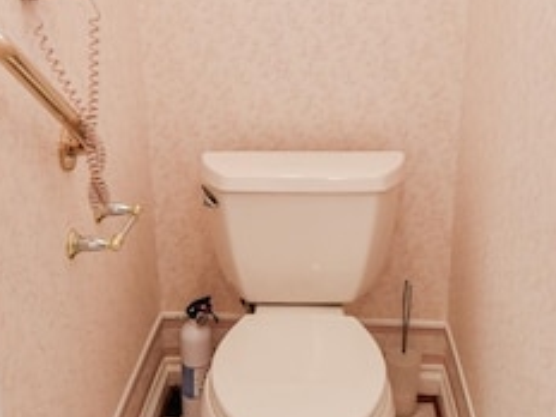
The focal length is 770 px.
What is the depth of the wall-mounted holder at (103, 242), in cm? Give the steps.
Edges: (70, 260), (138, 204)
True span ~ 15.9 cm
Span in the image = sqrt((138 - 70)**2 + (260 - 204)**2) = 88 px
Distance from the camera = focal length * true span / span in the image = 770 * 15.9 / 88 = 139.1 cm
